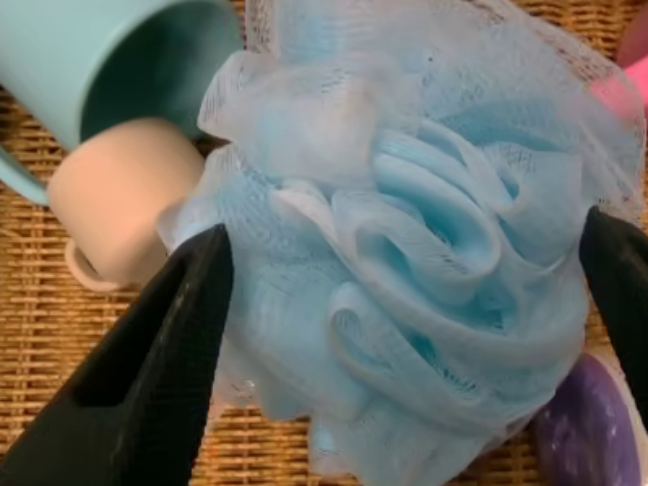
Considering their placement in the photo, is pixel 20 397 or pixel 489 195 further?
pixel 20 397

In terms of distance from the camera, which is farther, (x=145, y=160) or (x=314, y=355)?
(x=145, y=160)

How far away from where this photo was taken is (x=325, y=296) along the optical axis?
0.118 m

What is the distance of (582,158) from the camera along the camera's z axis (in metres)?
0.119

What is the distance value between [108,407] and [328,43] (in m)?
0.090

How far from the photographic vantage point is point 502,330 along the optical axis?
0.116 metres

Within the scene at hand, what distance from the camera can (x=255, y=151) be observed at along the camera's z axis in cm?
12.0

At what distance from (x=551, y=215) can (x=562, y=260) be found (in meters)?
0.011

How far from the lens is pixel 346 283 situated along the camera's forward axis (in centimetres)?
11.5

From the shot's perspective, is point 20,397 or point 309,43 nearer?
point 309,43

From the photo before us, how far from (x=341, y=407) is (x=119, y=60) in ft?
0.514

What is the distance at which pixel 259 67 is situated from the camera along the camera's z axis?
0.131m

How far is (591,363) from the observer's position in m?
0.175

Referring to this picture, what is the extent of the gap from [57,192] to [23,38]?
0.050 m

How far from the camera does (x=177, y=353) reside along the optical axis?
8.9cm

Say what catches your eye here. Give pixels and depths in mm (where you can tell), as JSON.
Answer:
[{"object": "teal cup", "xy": [82, 44], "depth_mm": 166}, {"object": "blue mesh bath sponge", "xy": [416, 272]}]

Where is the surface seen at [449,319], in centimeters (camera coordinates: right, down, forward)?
(2.7, 1.7, 11.2)

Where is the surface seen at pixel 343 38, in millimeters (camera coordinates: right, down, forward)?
(5, -47, 123)
